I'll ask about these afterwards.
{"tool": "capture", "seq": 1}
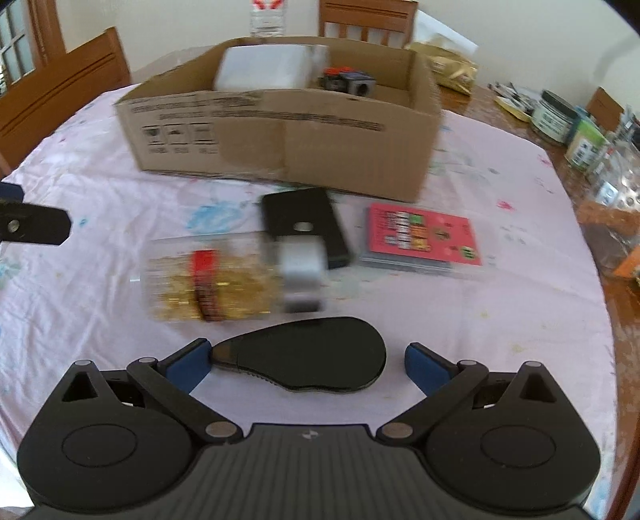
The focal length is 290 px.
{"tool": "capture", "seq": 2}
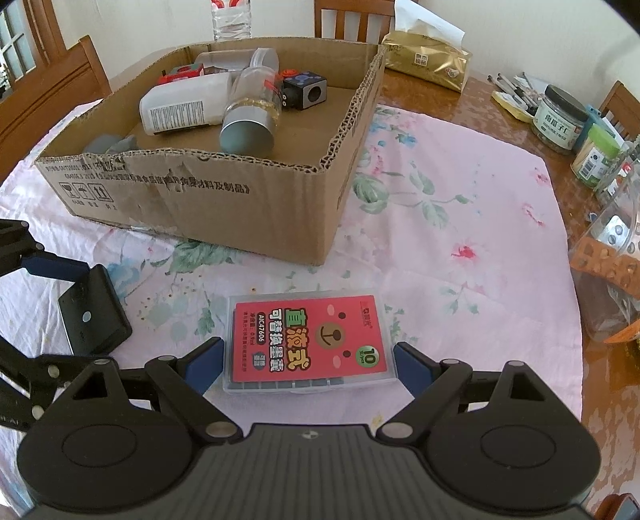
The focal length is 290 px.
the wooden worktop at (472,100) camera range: 324 mm
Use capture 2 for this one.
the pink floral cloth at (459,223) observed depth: 201 mm
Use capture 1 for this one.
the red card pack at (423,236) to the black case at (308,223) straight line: 76 mm
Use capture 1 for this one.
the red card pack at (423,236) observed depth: 184 mm
